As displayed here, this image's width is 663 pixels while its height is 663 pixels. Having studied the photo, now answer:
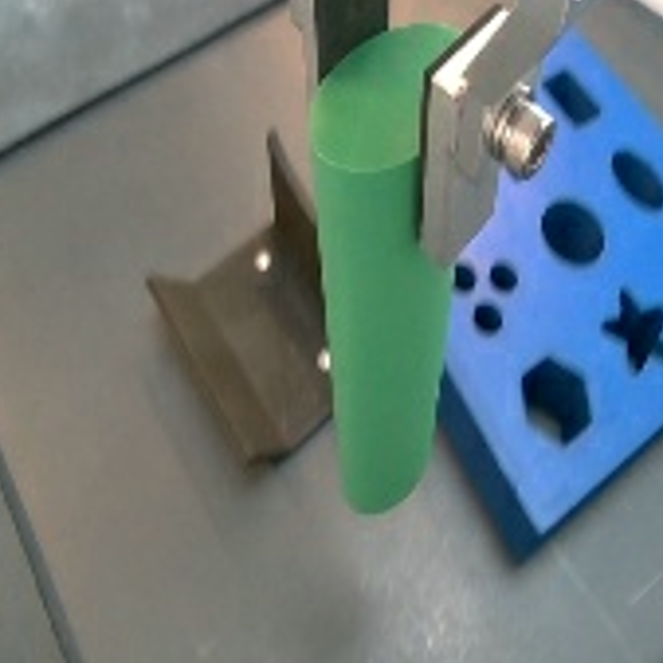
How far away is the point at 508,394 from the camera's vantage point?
35.3cm

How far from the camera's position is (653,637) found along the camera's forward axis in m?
0.348

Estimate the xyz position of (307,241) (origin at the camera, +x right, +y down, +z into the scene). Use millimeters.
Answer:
(-15, -46, 416)

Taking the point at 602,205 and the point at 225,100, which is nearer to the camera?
the point at 602,205

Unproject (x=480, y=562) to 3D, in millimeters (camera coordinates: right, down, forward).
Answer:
(90, 104, 367)

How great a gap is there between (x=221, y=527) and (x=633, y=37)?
0.487 m

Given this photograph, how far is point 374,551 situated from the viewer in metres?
0.371

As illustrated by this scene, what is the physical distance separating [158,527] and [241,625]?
6.8cm

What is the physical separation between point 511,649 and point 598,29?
0.429 metres

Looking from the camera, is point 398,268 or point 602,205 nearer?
point 398,268

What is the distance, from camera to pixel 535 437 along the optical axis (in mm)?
343

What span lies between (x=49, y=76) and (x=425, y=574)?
407 mm

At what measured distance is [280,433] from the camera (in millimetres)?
391

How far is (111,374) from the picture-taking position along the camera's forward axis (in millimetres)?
418

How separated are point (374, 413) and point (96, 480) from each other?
0.257 m

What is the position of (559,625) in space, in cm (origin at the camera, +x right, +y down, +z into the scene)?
(13.2, 12.8, 35.2)

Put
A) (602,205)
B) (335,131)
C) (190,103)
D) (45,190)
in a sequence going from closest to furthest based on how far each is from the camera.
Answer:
(335,131)
(602,205)
(45,190)
(190,103)

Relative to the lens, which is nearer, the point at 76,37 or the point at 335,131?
the point at 335,131

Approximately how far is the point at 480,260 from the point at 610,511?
143 mm

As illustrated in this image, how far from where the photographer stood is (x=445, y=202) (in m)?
0.123

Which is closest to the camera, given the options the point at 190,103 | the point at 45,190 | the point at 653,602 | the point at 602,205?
the point at 653,602

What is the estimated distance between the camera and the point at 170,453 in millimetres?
396

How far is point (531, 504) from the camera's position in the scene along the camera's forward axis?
0.328 meters
